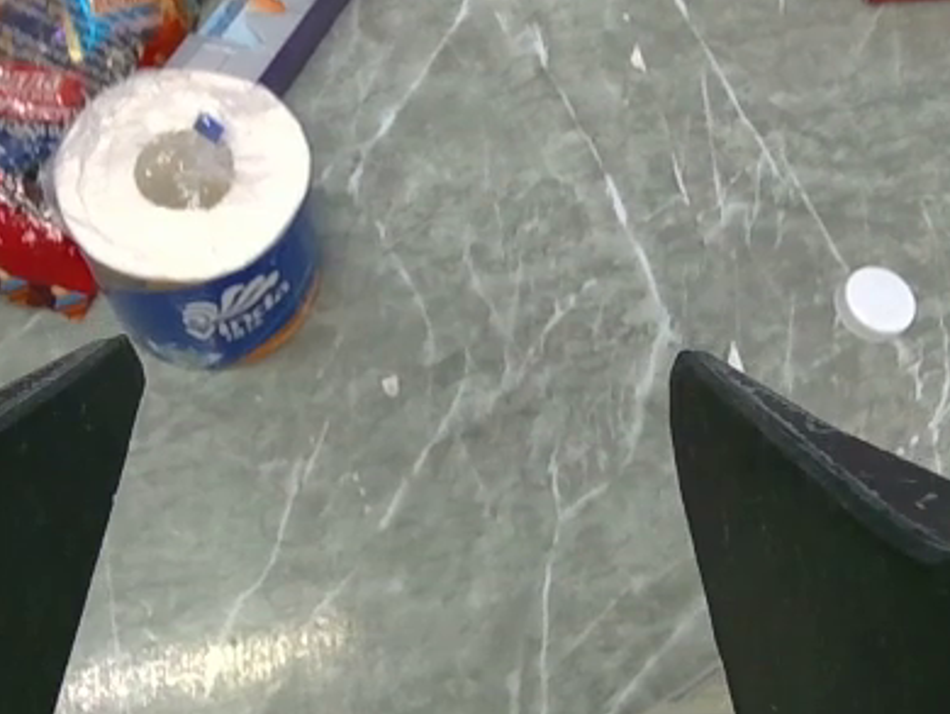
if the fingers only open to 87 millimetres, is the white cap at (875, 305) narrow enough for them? Yes.
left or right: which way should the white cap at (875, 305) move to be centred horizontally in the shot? Left.
